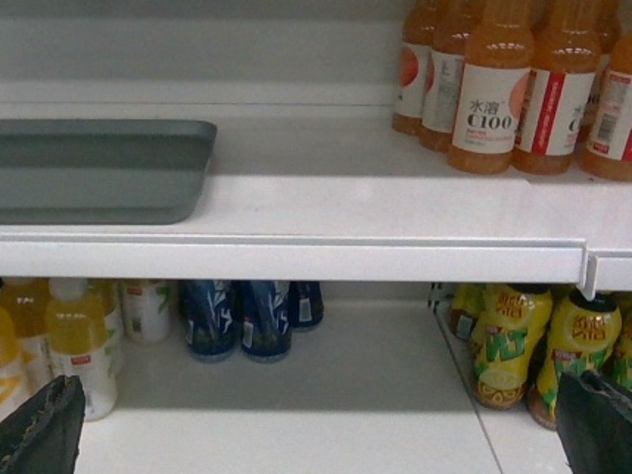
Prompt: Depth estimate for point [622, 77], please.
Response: ~57.9 centimeters

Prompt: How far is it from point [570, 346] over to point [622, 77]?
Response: ~27.6 centimeters

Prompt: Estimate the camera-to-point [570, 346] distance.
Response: ~64.9 centimeters

